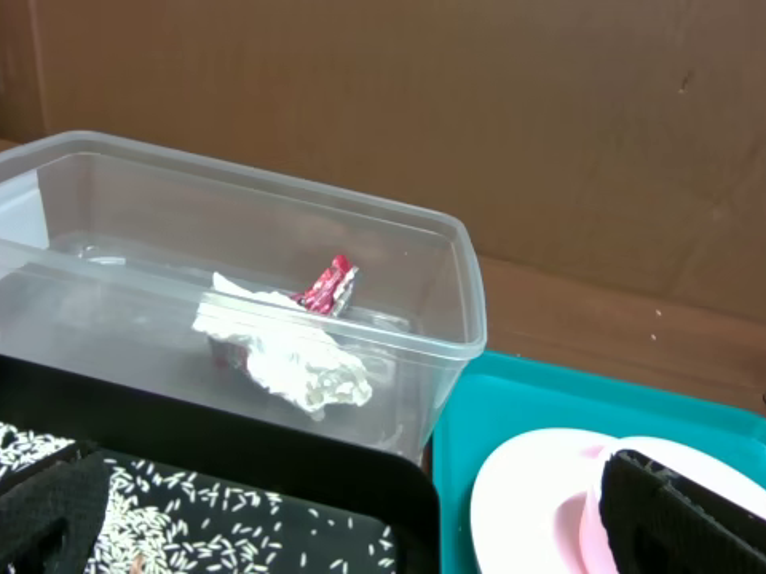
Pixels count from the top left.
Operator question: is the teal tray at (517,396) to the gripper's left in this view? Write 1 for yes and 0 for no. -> 0
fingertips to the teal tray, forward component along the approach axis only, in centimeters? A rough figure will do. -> 25 cm.
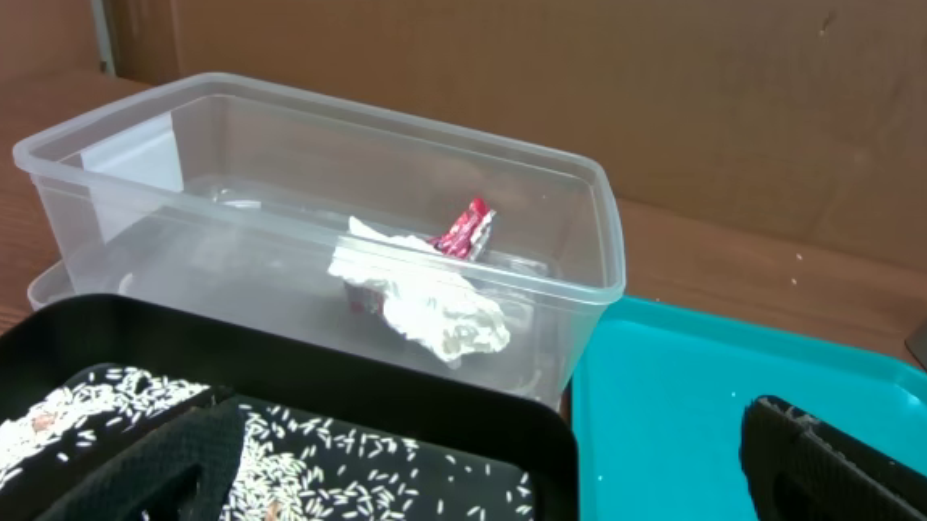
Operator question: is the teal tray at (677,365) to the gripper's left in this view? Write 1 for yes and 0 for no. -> 0
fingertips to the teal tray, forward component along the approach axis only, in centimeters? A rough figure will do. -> 23 cm.
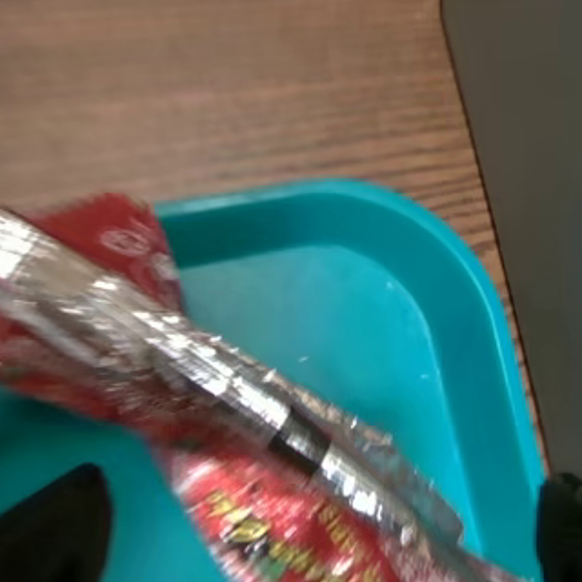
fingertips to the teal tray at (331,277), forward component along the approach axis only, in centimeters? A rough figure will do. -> 8 cm.
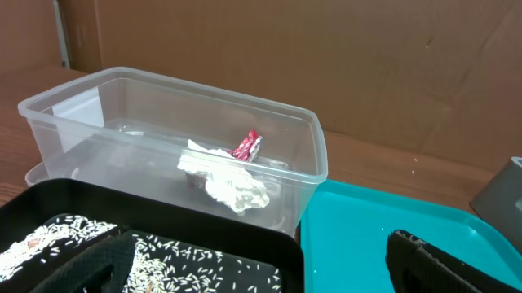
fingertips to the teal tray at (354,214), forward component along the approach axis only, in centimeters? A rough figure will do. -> 23 cm.
